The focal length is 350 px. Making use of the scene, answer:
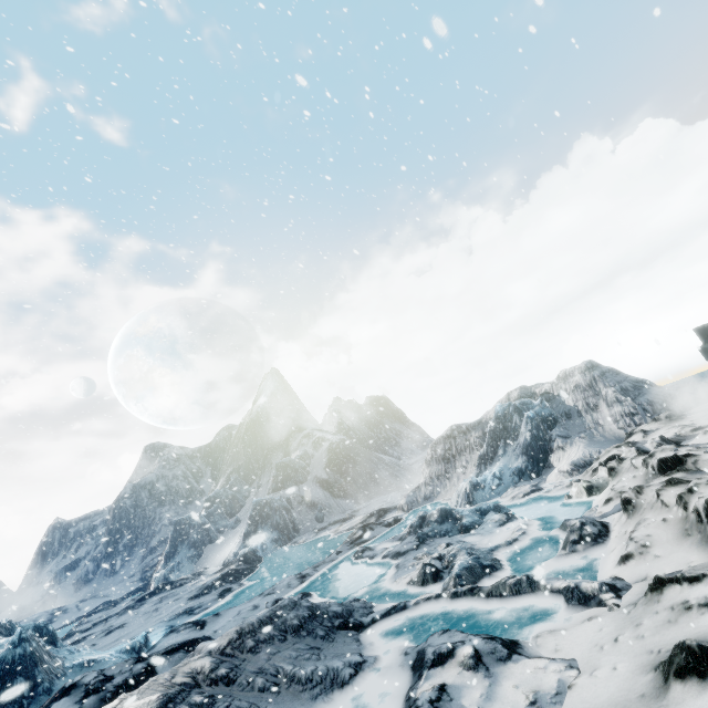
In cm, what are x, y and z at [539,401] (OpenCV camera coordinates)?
(1409, 358, 2692)

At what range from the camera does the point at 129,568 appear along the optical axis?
74062 millimetres

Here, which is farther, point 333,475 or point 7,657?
point 333,475

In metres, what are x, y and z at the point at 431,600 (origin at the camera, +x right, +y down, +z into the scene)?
(2.37, 7.48, 10.76)

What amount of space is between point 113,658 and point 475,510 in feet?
60.1

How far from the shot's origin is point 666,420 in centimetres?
1805

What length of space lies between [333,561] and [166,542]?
2721 inches

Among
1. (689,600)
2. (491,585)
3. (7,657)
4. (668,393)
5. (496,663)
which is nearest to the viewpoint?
(689,600)

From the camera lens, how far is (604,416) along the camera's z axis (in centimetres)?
2233

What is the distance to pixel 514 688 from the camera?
593 centimetres

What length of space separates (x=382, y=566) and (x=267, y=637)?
329 inches

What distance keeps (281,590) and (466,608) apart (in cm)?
1263

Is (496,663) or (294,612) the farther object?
(294,612)

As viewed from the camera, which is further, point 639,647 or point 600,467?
point 600,467

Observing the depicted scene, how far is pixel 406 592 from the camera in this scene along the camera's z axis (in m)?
12.6

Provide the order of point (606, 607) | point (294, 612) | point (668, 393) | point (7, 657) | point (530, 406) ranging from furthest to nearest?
point (530, 406) → point (668, 393) → point (7, 657) → point (294, 612) → point (606, 607)

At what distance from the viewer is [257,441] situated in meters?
69.4

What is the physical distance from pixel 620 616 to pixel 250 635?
919 centimetres

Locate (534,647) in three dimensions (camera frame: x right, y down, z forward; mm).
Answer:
(3551, 5766, 6949)

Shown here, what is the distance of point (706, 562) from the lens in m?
6.81

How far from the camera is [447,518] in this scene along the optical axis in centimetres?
1783

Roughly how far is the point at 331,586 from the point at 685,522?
49.4ft

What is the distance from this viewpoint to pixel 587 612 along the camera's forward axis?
7.27 m
